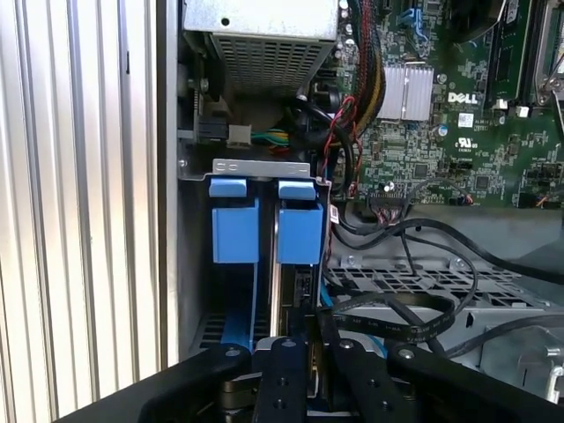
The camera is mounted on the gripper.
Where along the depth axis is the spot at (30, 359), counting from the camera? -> 0.320 m, roughly.
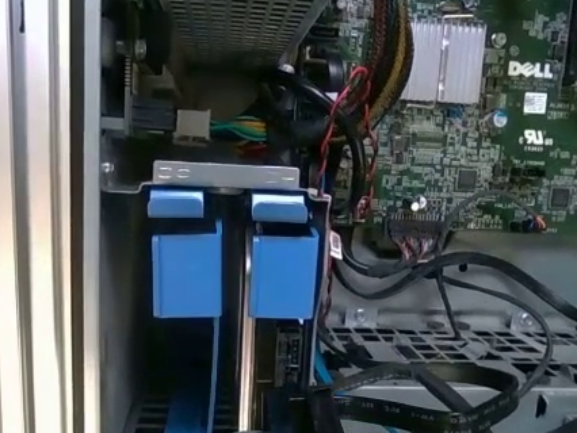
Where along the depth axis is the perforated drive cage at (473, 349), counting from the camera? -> 0.296 m, roughly.
